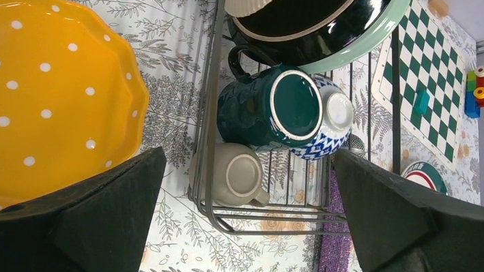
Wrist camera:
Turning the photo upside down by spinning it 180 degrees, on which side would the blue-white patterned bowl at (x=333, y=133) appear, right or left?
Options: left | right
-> left
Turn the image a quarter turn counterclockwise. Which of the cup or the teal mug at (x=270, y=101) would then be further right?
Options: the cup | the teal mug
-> the cup
